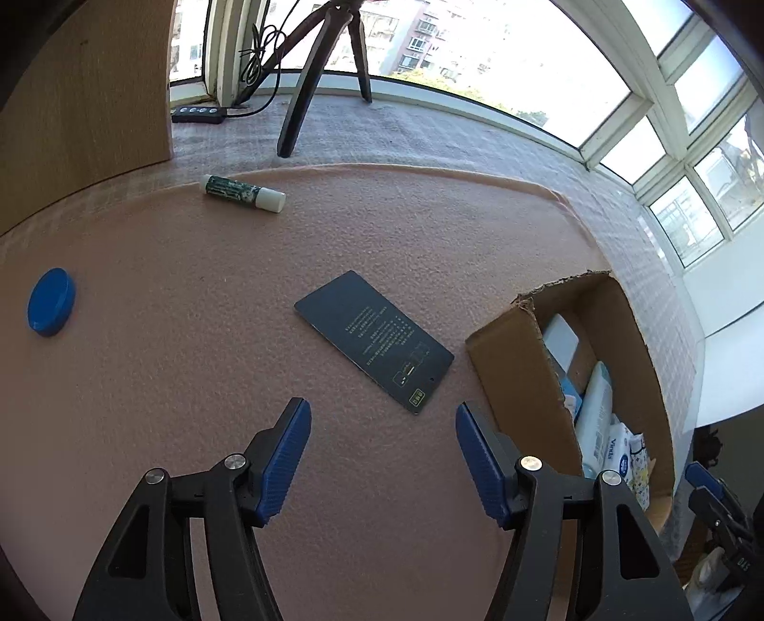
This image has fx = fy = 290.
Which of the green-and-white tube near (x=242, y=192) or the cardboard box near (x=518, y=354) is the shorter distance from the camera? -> the cardboard box
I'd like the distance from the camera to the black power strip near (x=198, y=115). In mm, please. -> around 208 mm
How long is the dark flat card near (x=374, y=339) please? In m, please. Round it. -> around 0.10 m
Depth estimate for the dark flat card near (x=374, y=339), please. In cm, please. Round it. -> around 18 cm
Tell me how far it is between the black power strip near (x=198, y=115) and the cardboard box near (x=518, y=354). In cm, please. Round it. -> around 37 cm
